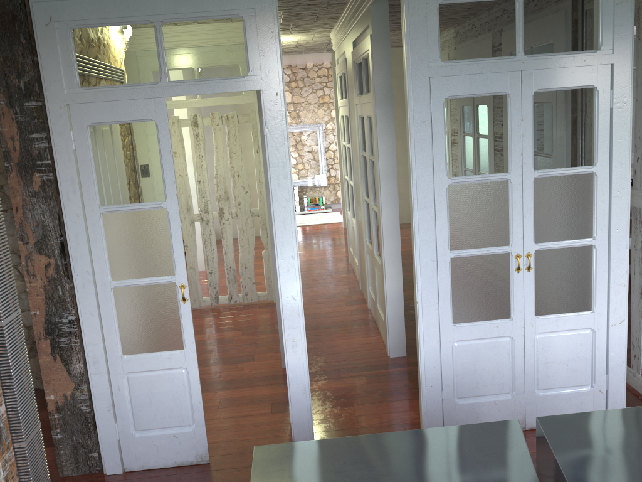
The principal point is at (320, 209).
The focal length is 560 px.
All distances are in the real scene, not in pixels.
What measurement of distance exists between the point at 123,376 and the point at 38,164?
1.29m

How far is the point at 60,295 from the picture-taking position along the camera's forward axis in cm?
315

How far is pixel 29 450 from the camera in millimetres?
1772

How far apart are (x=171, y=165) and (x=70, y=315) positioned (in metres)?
1.05

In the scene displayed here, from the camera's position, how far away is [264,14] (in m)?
2.93

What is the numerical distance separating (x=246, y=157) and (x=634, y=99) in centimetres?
574

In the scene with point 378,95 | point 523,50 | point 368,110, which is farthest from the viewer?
point 368,110

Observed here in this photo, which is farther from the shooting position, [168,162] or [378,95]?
[378,95]

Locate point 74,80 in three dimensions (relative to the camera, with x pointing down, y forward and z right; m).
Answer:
(-0.68, 2.94, -1.30)

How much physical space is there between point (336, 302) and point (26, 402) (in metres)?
4.40

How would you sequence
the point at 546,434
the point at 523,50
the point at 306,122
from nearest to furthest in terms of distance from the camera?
the point at 546,434 < the point at 523,50 < the point at 306,122

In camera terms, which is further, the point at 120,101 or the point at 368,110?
the point at 368,110

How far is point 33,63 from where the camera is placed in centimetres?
293

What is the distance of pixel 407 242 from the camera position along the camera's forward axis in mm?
8384

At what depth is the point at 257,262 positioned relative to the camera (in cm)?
789

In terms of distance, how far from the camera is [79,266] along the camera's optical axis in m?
3.10

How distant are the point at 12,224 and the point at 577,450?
406 cm

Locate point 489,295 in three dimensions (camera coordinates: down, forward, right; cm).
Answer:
(51, 330, 101)

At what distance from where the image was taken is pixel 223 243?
604 cm

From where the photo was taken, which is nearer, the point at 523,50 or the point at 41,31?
the point at 41,31

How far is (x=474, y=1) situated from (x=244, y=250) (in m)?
3.82

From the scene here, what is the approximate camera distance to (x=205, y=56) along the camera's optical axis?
297 cm

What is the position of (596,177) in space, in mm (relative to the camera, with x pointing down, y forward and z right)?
(-188, 3209, 1593)
